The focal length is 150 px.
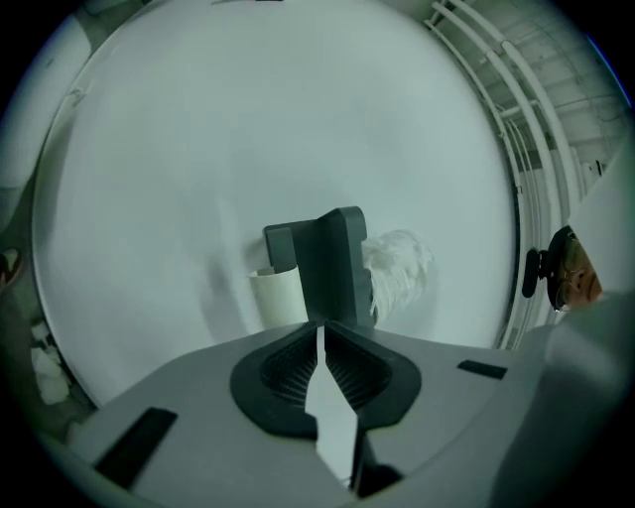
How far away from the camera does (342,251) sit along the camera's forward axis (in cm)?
13.0

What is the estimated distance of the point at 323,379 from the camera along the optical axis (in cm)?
22.8

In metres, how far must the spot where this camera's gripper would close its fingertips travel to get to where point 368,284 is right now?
0.050

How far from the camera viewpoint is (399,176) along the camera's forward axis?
23.8 cm

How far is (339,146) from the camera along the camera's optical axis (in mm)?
198

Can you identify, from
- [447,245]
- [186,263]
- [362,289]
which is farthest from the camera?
[447,245]

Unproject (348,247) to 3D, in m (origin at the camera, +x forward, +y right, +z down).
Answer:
(0.121, 0.026, -0.004)

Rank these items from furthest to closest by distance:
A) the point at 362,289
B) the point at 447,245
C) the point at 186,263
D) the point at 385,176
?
the point at 447,245 > the point at 385,176 > the point at 186,263 > the point at 362,289

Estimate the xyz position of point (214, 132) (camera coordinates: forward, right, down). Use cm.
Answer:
(14.3, -13.6, -16.0)

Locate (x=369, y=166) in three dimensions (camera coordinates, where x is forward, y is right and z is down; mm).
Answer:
(217, 85, -141)

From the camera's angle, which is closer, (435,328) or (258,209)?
(258,209)

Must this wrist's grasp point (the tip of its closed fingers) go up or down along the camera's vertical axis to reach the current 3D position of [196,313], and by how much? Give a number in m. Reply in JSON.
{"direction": "down", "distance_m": 0.026}

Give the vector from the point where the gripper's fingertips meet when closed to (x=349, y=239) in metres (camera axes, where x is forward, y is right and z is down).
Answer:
(0.010, 0.019, -0.064)

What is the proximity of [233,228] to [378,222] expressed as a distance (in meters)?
0.211

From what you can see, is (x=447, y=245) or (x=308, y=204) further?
(x=447, y=245)

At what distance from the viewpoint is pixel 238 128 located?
15.3cm

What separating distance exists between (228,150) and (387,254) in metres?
0.229

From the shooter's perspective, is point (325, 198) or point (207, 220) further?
point (325, 198)

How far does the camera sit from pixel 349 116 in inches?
7.80

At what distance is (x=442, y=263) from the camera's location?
0.303m

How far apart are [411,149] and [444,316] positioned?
441 millimetres

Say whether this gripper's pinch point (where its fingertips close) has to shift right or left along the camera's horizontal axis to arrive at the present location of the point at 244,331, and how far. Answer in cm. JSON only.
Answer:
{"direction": "left", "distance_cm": 10.7}

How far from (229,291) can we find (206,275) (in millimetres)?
35

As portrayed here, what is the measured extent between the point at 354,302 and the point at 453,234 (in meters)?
0.388

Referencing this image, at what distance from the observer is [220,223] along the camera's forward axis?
6.36 inches

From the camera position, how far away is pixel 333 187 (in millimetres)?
201

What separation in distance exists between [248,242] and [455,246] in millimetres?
484
